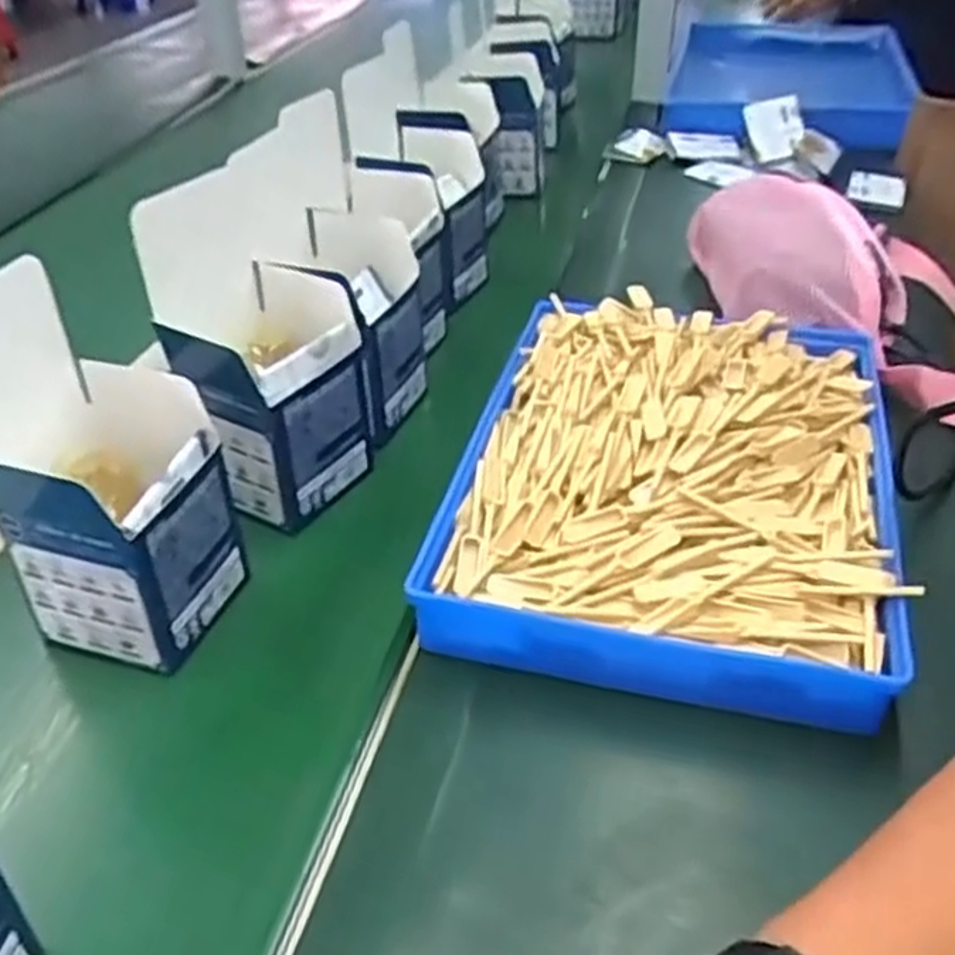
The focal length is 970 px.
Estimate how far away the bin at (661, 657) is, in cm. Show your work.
Edge pixels: (406, 577), (902, 577)
Real size ≈ 28.7 cm
Apparent size = 902 - 406 = 496 px
Distance from the camera = focal length * real size / apparent size = 970 * 28.7 / 496 = 56.1 cm
